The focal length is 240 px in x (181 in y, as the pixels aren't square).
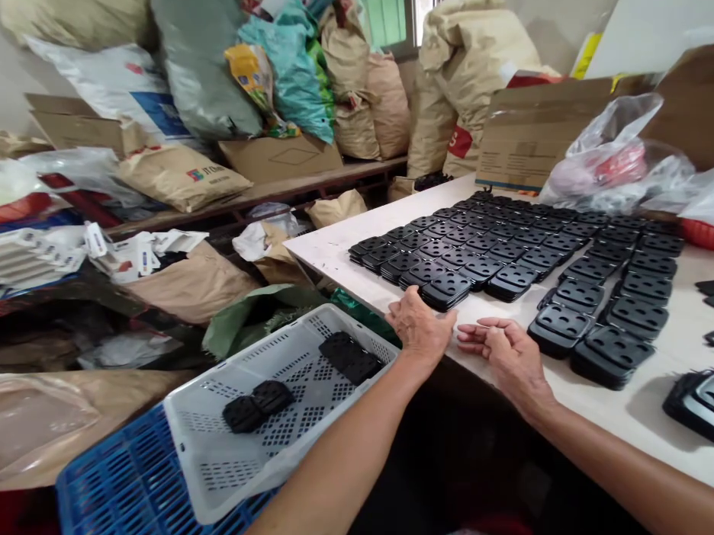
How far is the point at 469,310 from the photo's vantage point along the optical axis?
393mm

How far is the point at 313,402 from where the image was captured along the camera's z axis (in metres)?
0.638

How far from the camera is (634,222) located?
475mm

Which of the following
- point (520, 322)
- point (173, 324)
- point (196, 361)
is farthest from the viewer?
point (196, 361)

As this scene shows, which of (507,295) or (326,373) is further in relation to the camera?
(326,373)

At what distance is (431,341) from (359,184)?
6.185 feet

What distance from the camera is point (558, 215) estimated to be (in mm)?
560

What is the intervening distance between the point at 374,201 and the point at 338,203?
0.695 metres

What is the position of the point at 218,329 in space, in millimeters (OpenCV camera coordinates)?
(-416, 256, 829)

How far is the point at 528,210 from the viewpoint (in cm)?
61.3

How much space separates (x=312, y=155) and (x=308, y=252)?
1169 mm

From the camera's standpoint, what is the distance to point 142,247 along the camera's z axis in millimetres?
1108

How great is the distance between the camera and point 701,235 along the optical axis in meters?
0.398

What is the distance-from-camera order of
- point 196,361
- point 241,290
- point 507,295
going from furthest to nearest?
point 196,361
point 241,290
point 507,295

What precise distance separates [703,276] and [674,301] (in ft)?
0.496

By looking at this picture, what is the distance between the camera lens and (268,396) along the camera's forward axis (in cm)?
64.8

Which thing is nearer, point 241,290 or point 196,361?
point 241,290

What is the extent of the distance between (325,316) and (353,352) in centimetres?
15.6

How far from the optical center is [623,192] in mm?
493

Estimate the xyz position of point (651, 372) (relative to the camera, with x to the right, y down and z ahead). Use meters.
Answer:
(0.391, 0.188, 0.250)

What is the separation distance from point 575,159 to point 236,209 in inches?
52.52

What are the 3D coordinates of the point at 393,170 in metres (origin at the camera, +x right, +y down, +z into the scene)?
(0.262, -0.887, 1.638)

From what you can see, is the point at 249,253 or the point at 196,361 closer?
the point at 249,253
